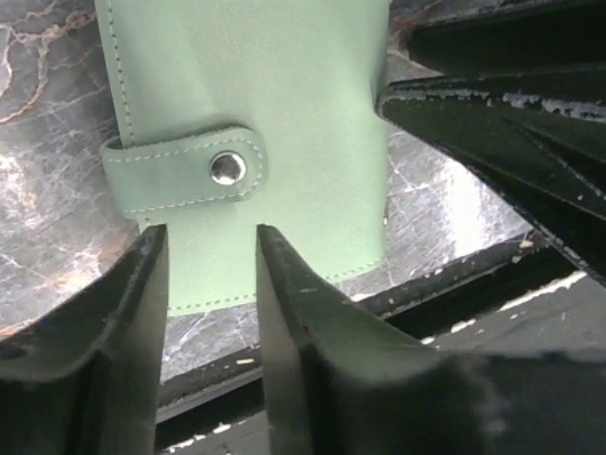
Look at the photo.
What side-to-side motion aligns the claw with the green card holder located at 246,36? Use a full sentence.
The off-center distance of the green card holder located at 246,36 from the gripper centerline is 0.009 m to the right.
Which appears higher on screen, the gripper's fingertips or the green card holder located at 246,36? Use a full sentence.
The green card holder located at 246,36 is higher in the shot.
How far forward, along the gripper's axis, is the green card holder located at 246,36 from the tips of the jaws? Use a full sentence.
Measured along the approach axis, the fingertips are short of the green card holder located at 246,36 by 0.040 m.
